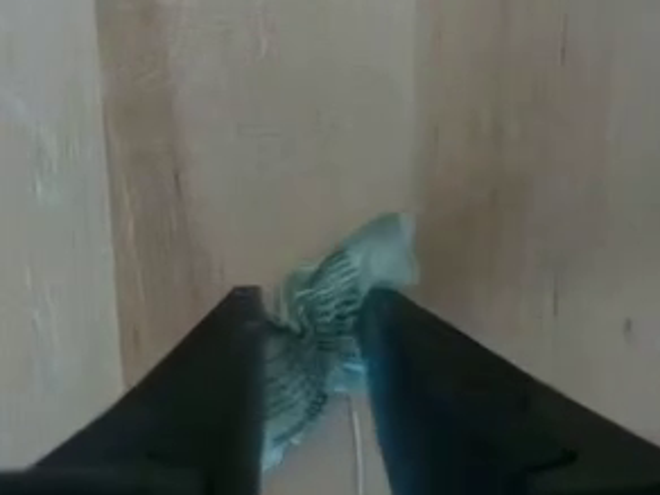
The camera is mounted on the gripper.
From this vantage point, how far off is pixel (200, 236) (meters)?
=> 0.113 meters
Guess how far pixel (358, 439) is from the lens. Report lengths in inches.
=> 5.1 inches
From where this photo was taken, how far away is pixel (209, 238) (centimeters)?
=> 11.3 centimeters
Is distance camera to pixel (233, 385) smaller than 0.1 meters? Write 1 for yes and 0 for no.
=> 1
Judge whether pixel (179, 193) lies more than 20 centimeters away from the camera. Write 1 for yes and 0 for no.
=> 0
